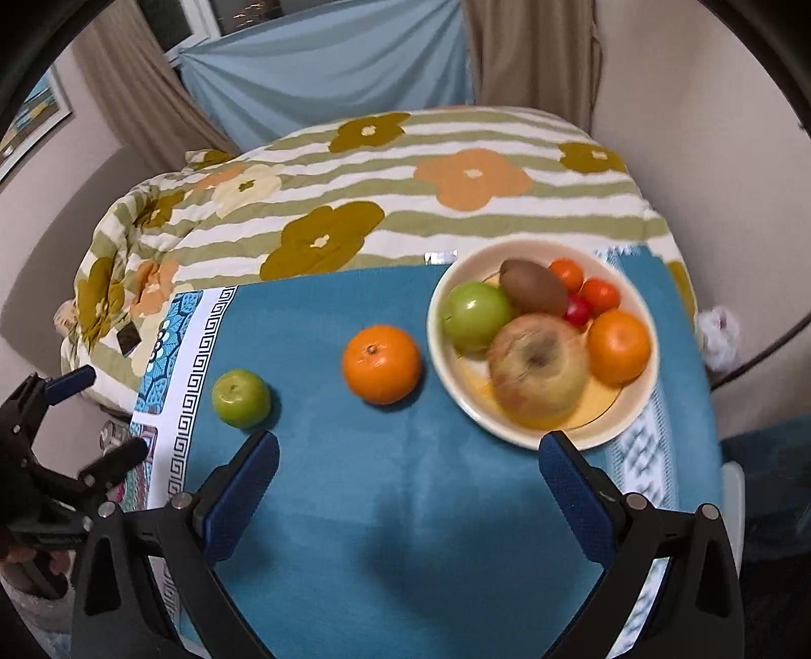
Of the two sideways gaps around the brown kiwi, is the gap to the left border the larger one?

yes

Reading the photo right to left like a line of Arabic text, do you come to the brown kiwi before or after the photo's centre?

before

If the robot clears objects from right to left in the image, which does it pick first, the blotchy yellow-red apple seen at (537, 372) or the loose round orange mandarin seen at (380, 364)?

the blotchy yellow-red apple

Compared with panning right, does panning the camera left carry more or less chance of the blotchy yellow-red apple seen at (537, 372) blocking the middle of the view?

less

